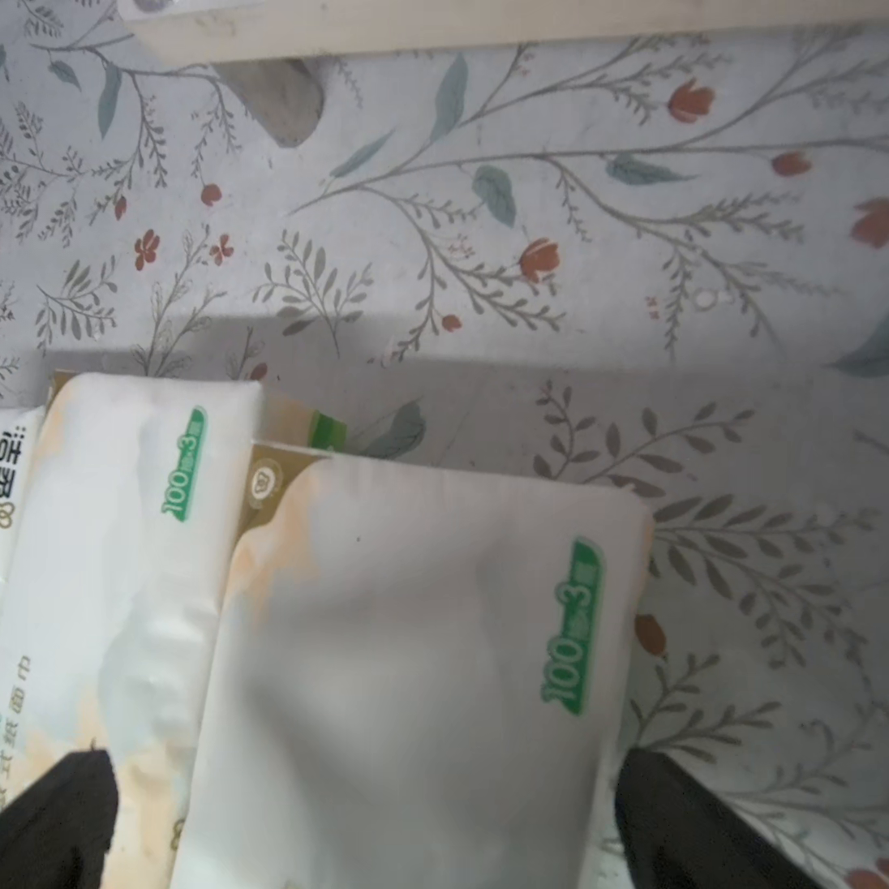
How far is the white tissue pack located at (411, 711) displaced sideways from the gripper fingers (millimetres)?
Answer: right: 8mm
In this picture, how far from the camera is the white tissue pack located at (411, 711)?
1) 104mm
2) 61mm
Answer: 1
